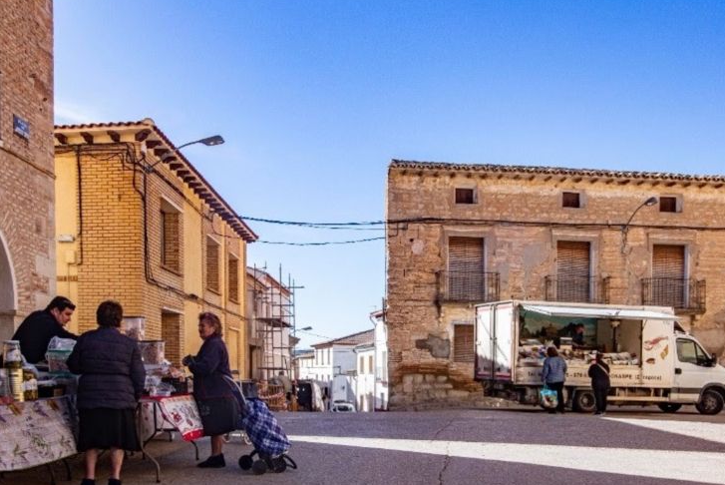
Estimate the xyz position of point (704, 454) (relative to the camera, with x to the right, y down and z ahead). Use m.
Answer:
(4.27, 2.65, 9.25)

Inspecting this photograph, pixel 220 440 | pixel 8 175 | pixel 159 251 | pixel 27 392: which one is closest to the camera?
pixel 27 392

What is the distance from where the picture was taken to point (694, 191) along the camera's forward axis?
2566 cm

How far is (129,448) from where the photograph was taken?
630 centimetres

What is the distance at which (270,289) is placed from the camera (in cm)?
3616

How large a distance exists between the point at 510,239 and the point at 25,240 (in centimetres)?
1810

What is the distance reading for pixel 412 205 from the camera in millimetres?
25054

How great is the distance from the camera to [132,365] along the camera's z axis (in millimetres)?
6403

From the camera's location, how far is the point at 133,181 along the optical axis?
14.9 m

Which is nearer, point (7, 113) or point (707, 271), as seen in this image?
point (7, 113)

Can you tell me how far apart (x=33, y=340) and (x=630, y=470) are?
19.7 ft

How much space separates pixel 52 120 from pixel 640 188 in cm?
2038

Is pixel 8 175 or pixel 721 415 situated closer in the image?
pixel 8 175

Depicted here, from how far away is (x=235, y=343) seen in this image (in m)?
25.2

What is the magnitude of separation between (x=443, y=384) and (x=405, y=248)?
463cm

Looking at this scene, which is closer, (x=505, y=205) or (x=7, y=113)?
(x=7, y=113)

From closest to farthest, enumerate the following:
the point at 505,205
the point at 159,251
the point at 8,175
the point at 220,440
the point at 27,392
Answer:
the point at 27,392, the point at 220,440, the point at 8,175, the point at 159,251, the point at 505,205

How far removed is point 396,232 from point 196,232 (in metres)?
7.48

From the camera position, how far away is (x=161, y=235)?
1674cm

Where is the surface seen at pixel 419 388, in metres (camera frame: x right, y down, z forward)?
(1.86, 4.77, 24.61)

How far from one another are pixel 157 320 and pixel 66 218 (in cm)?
267

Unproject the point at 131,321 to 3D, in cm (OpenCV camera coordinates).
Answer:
(-369, 127, 1229)

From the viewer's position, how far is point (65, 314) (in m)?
7.27
